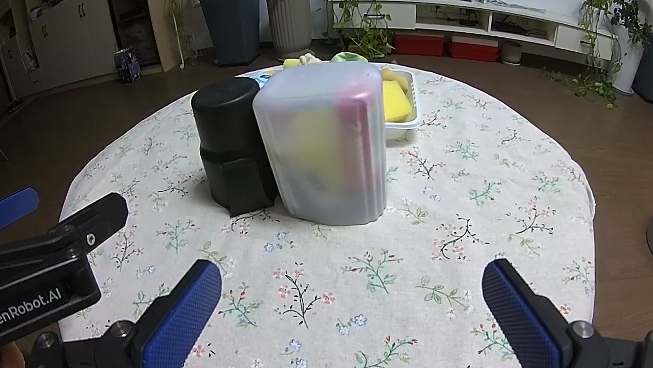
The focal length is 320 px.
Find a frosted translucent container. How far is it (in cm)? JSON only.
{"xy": [329, 143], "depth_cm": 24.5}
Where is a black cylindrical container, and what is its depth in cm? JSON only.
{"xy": [231, 143], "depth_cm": 27.5}
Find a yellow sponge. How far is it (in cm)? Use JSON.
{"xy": [394, 104], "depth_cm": 40.9}
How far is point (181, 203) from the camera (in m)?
0.320
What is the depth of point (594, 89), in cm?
168.6
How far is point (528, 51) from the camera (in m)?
1.968
